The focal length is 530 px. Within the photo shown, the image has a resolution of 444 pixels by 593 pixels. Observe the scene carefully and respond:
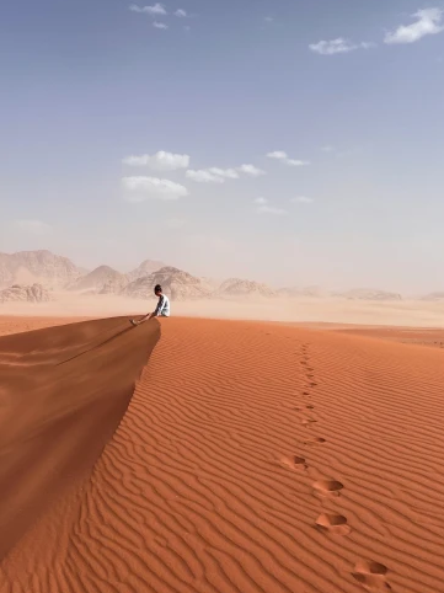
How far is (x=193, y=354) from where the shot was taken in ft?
34.0

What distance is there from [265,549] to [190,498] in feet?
3.33

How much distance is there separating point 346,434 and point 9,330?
2872 cm

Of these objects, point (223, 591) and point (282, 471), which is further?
point (282, 471)

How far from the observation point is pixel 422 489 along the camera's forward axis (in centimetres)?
509

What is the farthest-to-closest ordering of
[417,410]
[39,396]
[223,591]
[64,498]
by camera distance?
1. [39,396]
2. [417,410]
3. [64,498]
4. [223,591]

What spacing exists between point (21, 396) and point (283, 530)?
290 inches

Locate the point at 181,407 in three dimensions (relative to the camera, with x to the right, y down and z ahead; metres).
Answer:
(-0.57, 1.55, 7.42)

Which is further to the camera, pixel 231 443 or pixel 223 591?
pixel 231 443

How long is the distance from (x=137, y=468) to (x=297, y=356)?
5.60m

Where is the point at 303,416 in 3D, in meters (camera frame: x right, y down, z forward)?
(1.04, 1.56, 7.10)

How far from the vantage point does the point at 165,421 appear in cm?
695

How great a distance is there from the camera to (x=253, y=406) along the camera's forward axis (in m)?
7.42

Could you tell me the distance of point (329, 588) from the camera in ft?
12.0

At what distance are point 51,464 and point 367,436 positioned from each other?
372 cm

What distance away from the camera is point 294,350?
1126 cm

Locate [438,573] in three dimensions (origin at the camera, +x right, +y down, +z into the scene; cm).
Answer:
(145, 187, 380)

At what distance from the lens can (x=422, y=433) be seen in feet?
21.6

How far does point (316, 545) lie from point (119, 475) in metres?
2.19

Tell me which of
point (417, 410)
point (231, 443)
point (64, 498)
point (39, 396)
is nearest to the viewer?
point (64, 498)

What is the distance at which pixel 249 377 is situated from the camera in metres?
8.92

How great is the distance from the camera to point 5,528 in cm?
486
